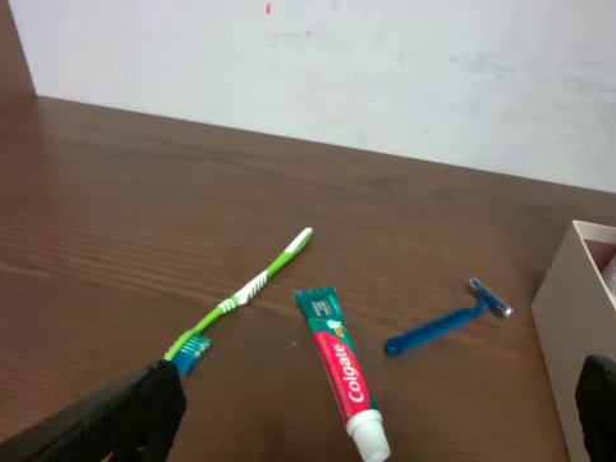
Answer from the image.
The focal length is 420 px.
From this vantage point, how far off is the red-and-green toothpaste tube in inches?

approx. 12.8 in

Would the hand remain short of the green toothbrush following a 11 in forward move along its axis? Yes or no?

no

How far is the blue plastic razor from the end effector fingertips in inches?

approx. 9.5 in

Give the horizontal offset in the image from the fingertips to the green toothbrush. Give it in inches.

left by 4.7 in

